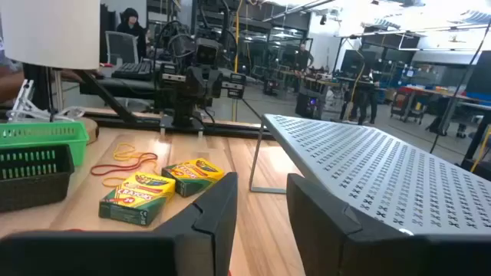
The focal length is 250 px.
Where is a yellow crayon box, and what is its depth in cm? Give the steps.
Pixel: (132, 204)
Endpoints: (109, 192), (165, 203)
Size in the image = sqrt((165 - 109)^2 + (203 - 192)^2) = 57 px
Real size ≈ 8.1 cm
Distance from the camera = focal length * real size / size in the image = 250 * 8.1 / 57 = 35.5 cm
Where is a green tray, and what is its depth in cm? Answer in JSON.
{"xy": [33, 134], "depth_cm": 48.2}
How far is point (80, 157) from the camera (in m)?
0.459
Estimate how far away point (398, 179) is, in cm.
24.3
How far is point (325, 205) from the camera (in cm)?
7.4
